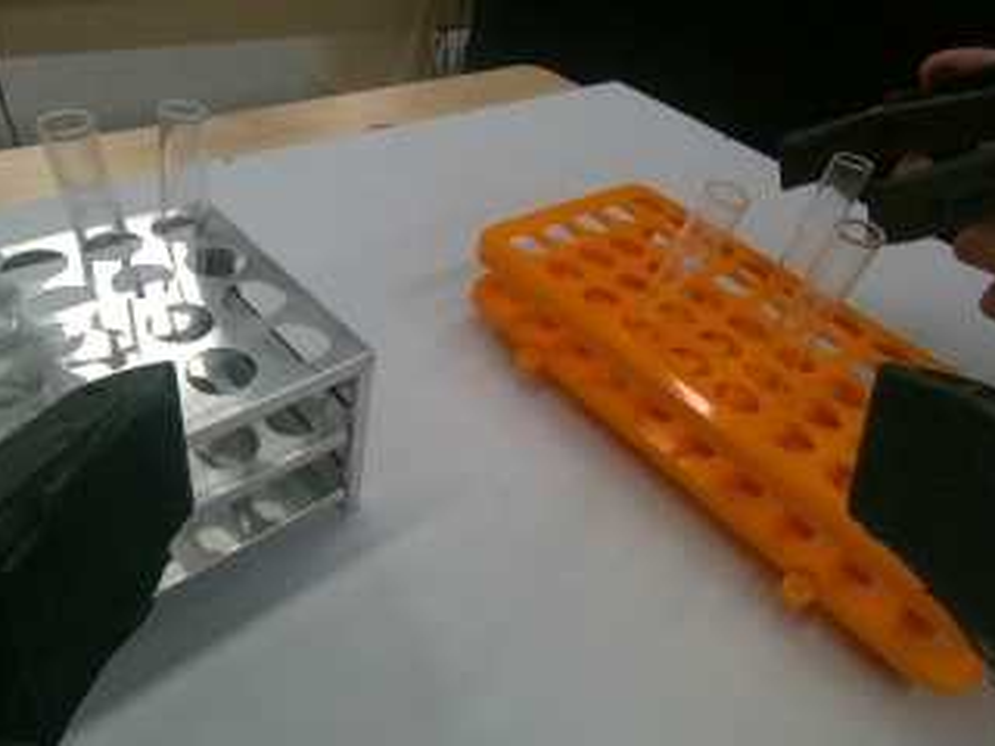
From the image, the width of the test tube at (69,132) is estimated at 1.4 centimetres.
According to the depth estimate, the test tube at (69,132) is 18.7 centimetres from the camera.
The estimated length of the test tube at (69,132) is 4.0 centimetres.
